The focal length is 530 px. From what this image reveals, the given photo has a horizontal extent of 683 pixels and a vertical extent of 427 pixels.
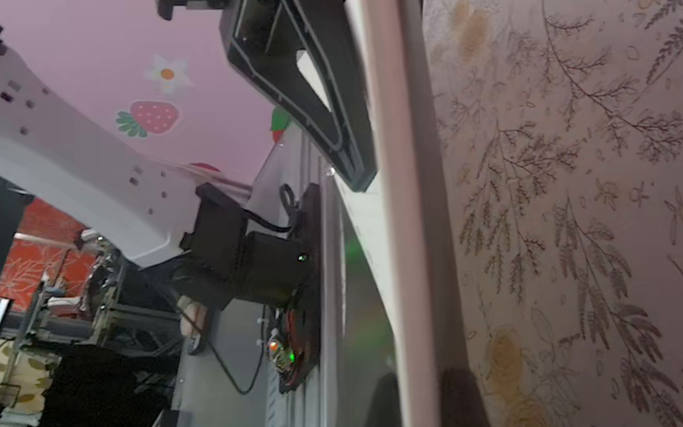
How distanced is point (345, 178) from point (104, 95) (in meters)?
0.73

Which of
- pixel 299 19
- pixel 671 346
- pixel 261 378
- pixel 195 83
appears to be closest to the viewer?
pixel 299 19

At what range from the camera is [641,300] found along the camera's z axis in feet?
0.71

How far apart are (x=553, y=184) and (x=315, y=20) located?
0.18 m

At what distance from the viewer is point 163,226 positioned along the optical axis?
1.586 feet

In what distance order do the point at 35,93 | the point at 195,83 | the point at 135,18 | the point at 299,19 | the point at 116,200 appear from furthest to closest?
1. the point at 195,83
2. the point at 135,18
3. the point at 116,200
4. the point at 35,93
5. the point at 299,19

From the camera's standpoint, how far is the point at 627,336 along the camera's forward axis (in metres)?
0.22

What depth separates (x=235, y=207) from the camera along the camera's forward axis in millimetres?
549

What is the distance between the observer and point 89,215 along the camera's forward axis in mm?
455

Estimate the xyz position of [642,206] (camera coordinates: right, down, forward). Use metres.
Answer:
(0.134, -0.003, 0.224)

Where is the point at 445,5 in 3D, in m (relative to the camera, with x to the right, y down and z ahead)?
(0.093, -0.174, 0.449)

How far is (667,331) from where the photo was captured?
205 mm

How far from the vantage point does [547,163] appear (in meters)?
0.29

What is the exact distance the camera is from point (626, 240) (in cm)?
22.9

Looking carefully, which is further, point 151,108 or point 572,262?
point 151,108

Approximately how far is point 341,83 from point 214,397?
680 mm

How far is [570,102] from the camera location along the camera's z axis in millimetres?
278

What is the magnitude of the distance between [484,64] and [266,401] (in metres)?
0.39

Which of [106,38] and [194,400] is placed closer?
[106,38]

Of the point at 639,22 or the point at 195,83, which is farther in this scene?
the point at 195,83

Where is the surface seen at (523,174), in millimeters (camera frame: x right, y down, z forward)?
(108, -22, 303)

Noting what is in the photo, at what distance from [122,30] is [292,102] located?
2.088ft

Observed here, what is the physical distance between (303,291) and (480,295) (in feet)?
0.89
